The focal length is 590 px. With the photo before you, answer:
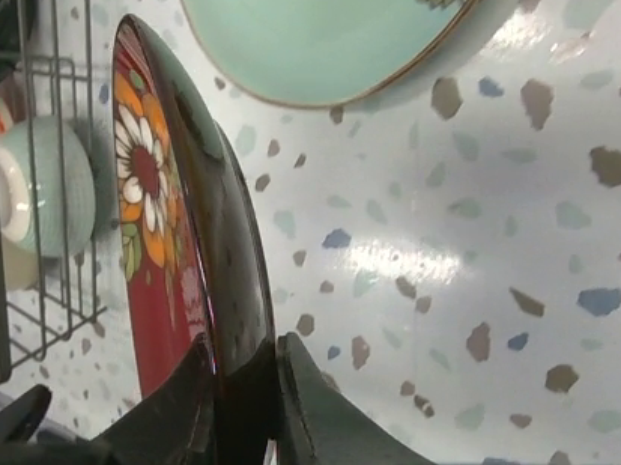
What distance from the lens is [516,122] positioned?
271 mm

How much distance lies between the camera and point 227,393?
4.27 inches

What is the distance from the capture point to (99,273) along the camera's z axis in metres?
0.49

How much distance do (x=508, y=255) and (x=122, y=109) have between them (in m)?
0.18

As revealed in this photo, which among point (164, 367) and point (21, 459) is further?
point (164, 367)

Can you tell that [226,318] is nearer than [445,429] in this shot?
Yes

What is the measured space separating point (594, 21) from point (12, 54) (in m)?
0.37

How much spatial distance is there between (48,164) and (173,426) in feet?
1.22

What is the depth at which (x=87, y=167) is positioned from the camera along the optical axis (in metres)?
0.42

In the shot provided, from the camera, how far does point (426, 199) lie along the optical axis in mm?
303

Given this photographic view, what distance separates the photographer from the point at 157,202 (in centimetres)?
20.2

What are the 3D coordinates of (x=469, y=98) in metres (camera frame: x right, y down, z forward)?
(0.072, -0.060, 0.281)

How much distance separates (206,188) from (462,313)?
8.39 inches

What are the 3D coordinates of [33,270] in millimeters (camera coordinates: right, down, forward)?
(-243, 32, 497)

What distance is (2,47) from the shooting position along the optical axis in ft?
1.34

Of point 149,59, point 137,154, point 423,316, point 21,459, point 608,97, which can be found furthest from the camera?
point 423,316

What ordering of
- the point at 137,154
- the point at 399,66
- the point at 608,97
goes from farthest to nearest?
the point at 399,66 → the point at 608,97 → the point at 137,154

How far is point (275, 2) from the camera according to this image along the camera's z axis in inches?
13.12

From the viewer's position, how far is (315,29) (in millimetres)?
322

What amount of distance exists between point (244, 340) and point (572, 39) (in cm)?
20.6

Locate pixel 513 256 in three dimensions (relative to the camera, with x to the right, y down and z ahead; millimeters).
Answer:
(93, 12, 282)

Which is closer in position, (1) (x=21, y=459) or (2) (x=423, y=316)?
(1) (x=21, y=459)

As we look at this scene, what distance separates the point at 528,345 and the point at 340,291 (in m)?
0.10
